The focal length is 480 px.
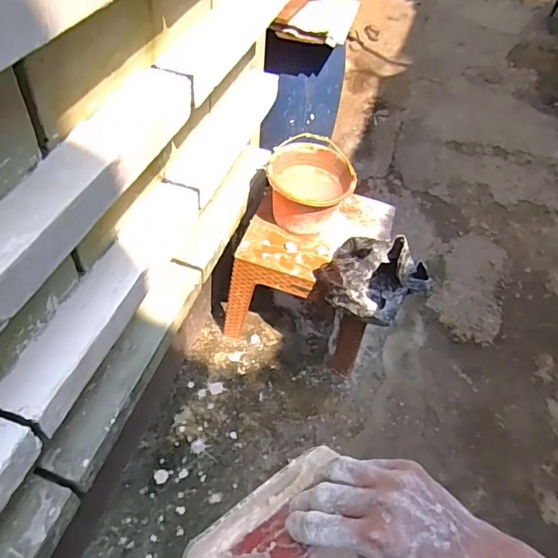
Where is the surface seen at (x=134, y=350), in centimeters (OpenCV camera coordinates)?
(-35.4, 17.6, 116.5)

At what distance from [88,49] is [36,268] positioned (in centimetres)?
34.1

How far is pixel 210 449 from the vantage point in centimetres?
154.7

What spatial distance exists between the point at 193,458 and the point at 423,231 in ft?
4.654

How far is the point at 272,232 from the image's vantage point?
59.83 inches

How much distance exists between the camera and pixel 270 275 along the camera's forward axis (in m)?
1.480

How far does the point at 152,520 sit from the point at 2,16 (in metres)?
1.349

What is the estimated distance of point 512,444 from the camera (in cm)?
166.7

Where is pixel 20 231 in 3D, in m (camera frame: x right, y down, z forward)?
(-0.337, -0.061, 0.621)

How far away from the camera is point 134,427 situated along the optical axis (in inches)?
59.59

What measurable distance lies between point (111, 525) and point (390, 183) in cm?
194.9

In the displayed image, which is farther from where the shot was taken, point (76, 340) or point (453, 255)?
point (453, 255)

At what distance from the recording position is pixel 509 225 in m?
2.365

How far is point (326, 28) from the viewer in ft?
5.228

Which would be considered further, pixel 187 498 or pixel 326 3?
pixel 326 3

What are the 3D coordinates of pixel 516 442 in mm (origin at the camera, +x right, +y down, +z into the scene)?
(832, 573, 1668)

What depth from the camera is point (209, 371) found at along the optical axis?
5.668 ft

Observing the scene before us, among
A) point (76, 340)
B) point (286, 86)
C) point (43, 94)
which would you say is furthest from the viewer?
point (286, 86)

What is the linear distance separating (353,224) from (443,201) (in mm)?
1006

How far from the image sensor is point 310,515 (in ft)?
1.060

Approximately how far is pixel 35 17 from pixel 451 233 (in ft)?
6.902

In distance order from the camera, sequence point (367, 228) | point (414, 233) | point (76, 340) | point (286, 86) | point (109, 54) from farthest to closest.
point (414, 233) > point (286, 86) > point (367, 228) > point (76, 340) > point (109, 54)

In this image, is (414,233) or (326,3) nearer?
(326,3)
